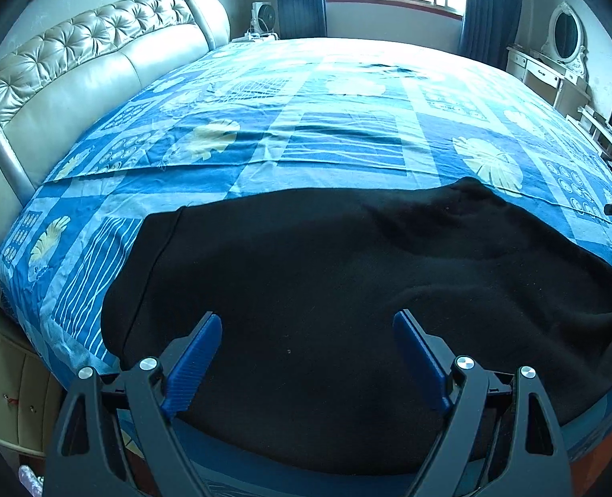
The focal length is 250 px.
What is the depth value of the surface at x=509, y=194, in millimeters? 218
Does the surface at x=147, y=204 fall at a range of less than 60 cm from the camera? Yes.
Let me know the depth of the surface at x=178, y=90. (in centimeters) 56.7
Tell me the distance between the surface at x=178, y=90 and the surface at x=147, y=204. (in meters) 0.572
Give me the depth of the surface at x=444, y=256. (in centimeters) 16.1
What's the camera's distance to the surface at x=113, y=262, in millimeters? 204
